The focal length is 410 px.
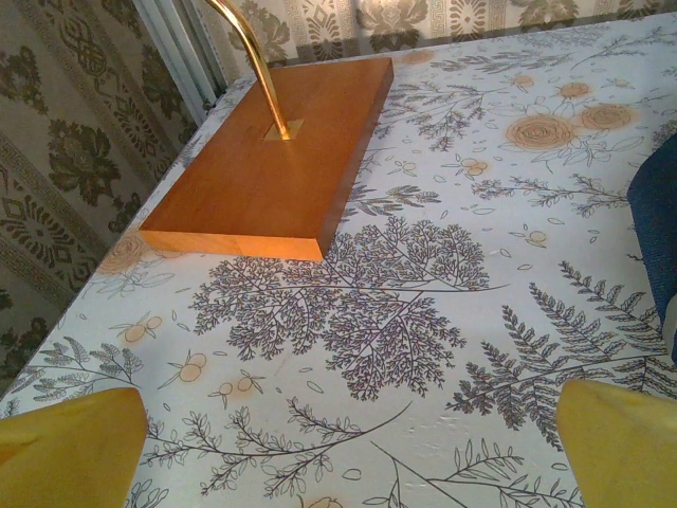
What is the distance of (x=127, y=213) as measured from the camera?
15.01 inches

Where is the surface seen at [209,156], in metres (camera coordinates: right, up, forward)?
(-0.095, 0.071, 0.297)

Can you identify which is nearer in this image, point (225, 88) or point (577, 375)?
point (577, 375)

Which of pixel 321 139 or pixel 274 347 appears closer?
pixel 274 347

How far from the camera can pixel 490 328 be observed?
0.585 feet

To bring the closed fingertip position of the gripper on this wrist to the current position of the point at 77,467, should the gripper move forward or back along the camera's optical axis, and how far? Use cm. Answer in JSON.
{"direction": "back", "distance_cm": 2.1}

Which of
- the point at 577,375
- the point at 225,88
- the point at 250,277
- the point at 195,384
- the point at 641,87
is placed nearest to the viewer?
the point at 577,375

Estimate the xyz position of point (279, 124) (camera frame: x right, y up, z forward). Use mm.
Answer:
(-44, 92, 290)

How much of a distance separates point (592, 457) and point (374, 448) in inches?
3.52

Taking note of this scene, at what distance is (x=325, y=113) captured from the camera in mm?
303

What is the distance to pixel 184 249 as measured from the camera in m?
0.255

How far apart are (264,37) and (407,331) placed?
1.251ft

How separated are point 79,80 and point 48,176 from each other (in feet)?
0.291

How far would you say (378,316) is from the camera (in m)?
0.195

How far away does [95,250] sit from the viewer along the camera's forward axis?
0.348m

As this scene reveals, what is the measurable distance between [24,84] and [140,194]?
0.126m

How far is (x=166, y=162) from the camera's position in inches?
17.14

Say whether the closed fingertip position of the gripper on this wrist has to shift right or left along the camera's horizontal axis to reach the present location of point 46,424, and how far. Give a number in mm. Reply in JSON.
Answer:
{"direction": "left", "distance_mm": 56}

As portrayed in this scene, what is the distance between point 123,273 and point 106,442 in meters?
0.199

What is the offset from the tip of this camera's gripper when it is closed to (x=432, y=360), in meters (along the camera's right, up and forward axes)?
(0.036, -0.010, 0.081)

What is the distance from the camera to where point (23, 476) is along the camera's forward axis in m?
0.062

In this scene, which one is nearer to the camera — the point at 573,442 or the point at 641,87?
the point at 573,442

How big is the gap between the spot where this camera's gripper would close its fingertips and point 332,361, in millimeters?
92

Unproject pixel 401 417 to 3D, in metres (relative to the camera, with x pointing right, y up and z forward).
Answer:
(0.023, -0.064, 0.161)

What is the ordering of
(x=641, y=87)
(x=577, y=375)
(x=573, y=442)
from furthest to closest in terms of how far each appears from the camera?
(x=641, y=87)
(x=577, y=375)
(x=573, y=442)

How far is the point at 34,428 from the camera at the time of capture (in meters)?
0.073

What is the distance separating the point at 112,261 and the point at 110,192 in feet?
0.414
